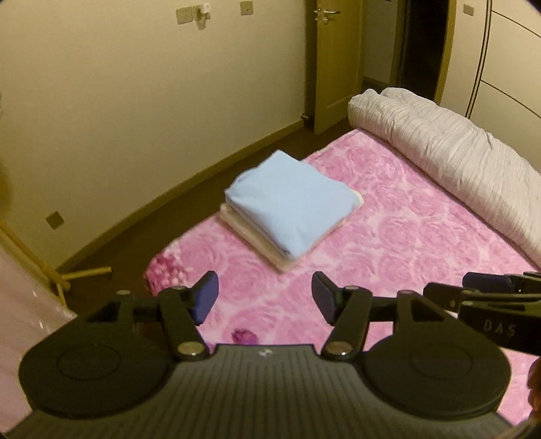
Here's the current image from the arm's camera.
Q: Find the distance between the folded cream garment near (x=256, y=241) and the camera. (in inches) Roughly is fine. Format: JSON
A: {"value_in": 24}
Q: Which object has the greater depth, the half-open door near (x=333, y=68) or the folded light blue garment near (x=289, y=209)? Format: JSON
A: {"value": "half-open door"}
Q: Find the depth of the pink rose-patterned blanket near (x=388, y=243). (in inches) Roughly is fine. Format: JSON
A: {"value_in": 24}
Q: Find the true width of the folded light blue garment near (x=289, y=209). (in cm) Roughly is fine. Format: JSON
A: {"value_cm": 24}
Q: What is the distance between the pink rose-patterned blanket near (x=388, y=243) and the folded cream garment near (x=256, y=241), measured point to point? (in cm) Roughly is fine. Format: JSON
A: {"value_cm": 34}
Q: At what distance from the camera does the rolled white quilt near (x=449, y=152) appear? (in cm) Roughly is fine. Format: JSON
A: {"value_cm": 70}
